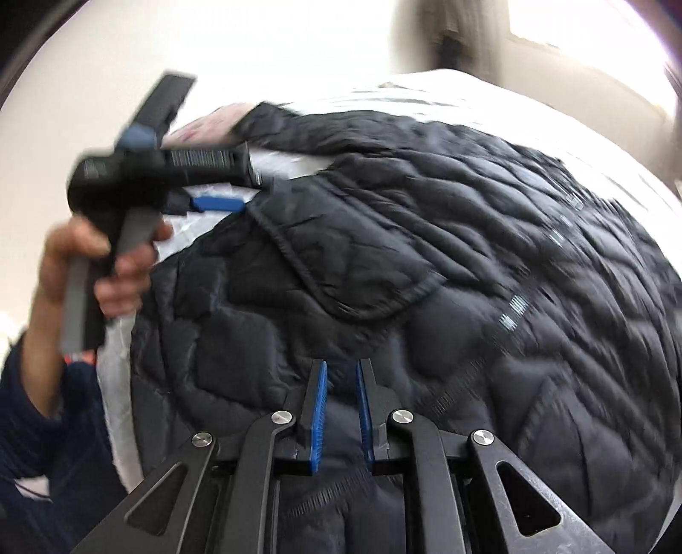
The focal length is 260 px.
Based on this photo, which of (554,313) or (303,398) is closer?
(303,398)

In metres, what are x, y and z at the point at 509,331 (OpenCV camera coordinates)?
(0.119, 0.027, 0.158)

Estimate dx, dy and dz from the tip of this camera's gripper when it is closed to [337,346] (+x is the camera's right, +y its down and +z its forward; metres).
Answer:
(-0.004, -0.002, 0.041)

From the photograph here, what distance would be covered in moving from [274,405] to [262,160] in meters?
0.45

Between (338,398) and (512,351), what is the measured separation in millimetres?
122

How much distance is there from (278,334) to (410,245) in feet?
0.42

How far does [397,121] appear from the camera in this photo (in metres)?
0.39

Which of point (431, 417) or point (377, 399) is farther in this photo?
point (431, 417)

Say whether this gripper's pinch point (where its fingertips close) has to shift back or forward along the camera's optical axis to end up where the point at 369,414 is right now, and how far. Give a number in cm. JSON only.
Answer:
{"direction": "back", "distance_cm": 5.1}

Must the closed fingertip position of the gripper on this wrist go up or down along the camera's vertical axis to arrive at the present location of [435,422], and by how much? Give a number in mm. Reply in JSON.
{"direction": "down", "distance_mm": 39}

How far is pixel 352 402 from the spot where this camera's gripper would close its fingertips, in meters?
0.04

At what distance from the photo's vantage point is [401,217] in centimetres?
23.5

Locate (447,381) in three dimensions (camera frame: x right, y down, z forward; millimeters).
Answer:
(66, 55, 147)

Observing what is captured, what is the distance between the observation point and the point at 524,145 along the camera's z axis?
1.241ft

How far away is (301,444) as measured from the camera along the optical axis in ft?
0.22

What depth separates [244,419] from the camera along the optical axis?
5.88 inches

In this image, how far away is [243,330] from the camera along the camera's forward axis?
0.18m

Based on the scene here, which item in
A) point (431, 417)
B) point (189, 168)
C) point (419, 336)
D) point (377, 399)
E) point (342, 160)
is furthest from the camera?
point (342, 160)

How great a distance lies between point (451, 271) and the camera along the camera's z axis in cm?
19.3

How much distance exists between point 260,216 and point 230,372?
0.478 feet

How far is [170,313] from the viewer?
0.659 ft

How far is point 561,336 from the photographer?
14.6 cm

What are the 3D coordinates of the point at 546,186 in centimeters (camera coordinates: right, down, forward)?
(28.2, -14.7, 25.5)

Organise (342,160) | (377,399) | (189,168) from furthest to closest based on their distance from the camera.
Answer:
(342,160), (189,168), (377,399)

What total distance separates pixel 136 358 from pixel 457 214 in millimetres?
338

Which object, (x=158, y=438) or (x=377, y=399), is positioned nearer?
(x=377, y=399)
